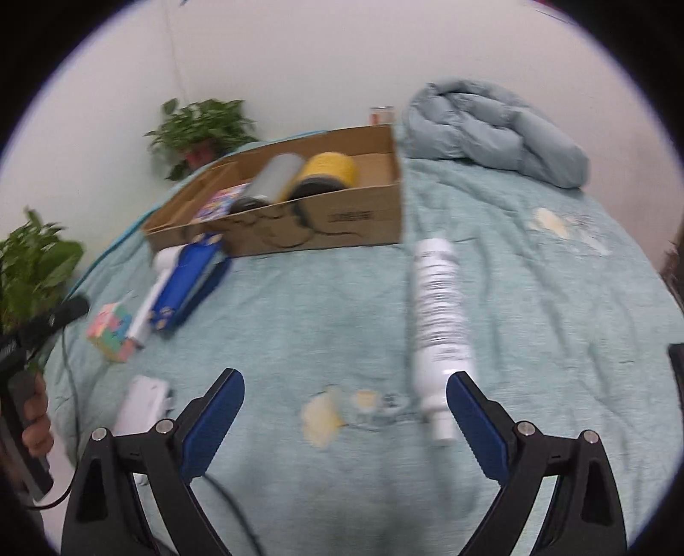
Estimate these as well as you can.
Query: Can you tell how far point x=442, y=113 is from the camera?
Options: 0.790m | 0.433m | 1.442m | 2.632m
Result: 0.433m
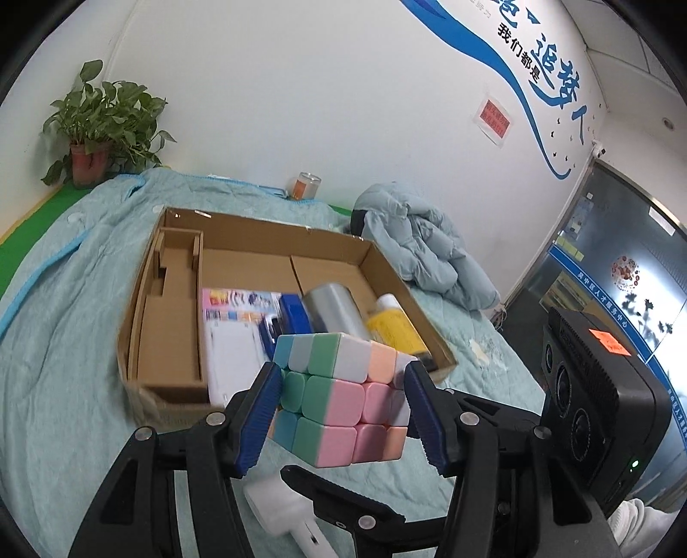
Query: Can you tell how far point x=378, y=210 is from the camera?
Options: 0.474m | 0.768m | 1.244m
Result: 0.768m
